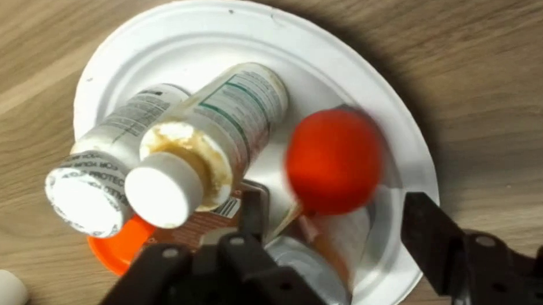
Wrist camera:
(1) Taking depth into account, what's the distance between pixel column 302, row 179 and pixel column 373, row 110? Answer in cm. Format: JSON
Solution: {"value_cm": 4.6}
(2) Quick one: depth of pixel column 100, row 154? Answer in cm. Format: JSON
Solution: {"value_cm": 18.5}
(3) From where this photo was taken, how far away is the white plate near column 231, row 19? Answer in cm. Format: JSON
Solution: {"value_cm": 18.9}
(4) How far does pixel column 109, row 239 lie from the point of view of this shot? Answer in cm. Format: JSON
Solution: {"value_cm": 24.9}
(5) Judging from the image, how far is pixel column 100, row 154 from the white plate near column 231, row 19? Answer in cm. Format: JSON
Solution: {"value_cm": 8.3}
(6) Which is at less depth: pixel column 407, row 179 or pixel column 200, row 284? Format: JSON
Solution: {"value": "pixel column 200, row 284"}
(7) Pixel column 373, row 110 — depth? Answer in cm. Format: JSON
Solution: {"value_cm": 19.0}
